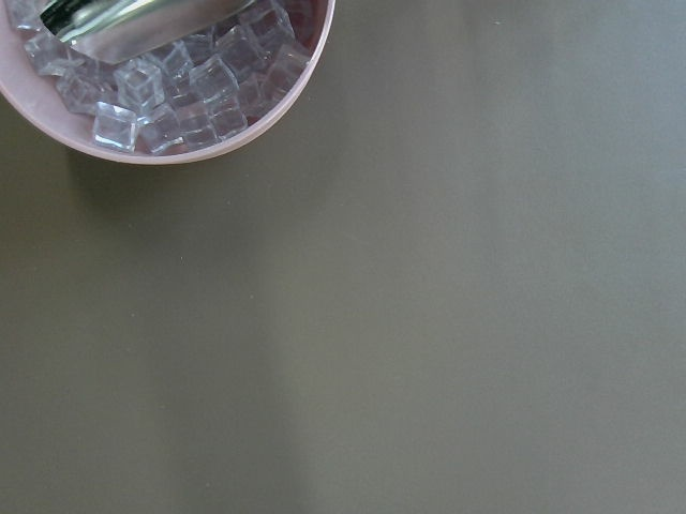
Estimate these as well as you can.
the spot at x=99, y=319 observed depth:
32.6 cm
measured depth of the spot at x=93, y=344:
32.6 cm
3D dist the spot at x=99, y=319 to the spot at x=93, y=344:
1.7 cm
